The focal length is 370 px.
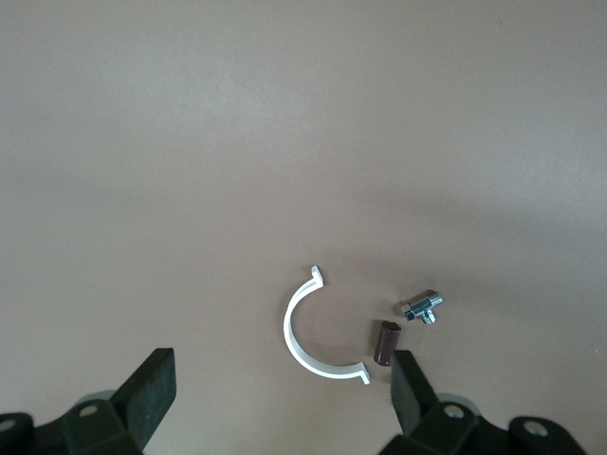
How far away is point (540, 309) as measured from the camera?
53.8cm

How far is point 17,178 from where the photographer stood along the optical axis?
57.0cm

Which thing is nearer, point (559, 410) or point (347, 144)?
point (347, 144)

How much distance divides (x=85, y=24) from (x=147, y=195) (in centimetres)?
25.1

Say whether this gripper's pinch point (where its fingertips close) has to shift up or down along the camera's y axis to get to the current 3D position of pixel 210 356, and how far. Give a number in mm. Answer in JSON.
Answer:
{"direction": "down", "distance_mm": 145}

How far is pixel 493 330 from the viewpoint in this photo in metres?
0.551

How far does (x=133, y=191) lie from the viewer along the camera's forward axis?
1.830 ft

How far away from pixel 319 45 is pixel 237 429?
625 mm

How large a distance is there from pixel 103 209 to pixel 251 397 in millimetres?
388

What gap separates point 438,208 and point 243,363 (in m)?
0.393

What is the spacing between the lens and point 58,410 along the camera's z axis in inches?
25.89

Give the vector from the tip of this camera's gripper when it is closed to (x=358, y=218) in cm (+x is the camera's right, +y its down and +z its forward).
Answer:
(8.7, -8.1, 37.1)

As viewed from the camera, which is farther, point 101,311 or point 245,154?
point 101,311

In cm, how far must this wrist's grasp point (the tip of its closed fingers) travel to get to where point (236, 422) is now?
54.6

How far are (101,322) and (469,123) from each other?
0.649m

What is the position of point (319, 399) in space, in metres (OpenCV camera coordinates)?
(0.021, 0.277, 0.603)

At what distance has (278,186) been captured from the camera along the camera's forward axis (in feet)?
1.759

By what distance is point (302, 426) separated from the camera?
0.617 m

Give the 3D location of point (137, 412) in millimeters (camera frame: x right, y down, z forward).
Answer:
(-55, 59, 119)

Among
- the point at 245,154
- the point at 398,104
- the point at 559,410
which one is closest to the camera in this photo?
the point at 398,104

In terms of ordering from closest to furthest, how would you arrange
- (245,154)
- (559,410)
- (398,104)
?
(398,104) → (245,154) → (559,410)

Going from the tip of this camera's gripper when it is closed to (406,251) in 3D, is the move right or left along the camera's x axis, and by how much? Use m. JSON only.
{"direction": "right", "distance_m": 0.157}

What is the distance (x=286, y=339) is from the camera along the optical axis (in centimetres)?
56.1

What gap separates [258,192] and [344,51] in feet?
0.743

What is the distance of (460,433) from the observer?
96 mm

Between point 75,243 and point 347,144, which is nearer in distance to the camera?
point 347,144

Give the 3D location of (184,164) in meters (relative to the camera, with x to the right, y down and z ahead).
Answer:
(-0.180, -0.099, 0.542)
